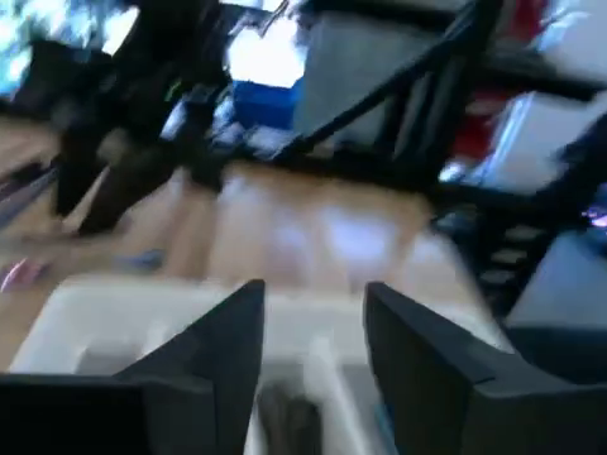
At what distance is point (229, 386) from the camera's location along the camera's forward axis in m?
0.066

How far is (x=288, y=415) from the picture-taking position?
0.847 feet

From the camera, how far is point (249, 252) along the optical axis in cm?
42.7

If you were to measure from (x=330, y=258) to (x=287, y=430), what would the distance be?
0.223 m

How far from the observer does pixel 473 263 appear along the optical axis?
696 millimetres

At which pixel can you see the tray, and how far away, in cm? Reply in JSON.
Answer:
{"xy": [109, 322], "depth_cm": 27.6}

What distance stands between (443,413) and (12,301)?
1.131 feet

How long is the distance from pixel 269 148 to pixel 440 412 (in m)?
0.593

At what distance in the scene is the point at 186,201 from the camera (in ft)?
1.630

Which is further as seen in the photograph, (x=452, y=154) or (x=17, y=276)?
(x=452, y=154)

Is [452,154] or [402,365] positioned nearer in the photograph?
[402,365]

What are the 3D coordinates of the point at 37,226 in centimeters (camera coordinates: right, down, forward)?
(-26.6, -0.1, 39.0)

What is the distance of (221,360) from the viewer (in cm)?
6.4

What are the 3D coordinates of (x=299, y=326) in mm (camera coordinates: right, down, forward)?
(-4, 72, 297)

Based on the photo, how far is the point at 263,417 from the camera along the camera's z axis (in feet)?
0.834

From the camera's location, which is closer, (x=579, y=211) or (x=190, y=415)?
(x=190, y=415)

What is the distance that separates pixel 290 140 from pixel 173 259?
31.1 cm

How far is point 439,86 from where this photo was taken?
0.587 meters
